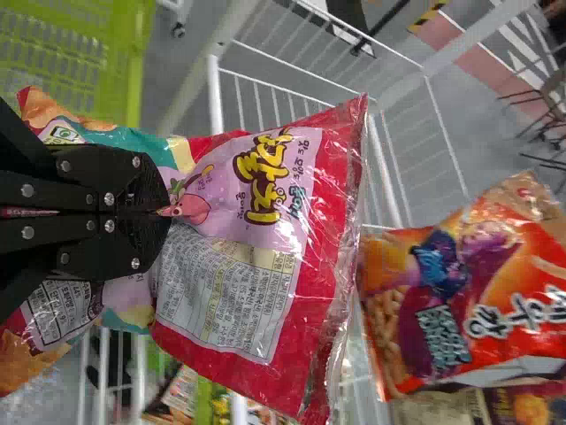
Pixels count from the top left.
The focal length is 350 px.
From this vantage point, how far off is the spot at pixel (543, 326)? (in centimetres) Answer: approx. 27.3 cm
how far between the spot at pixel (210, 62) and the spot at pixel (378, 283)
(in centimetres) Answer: approx. 28.8 cm
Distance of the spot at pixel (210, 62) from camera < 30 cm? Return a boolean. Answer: false
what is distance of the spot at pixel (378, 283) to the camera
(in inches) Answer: approx. 13.7 in
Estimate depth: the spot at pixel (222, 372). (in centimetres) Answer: approx. 15.6 cm
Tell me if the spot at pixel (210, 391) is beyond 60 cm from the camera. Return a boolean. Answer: false
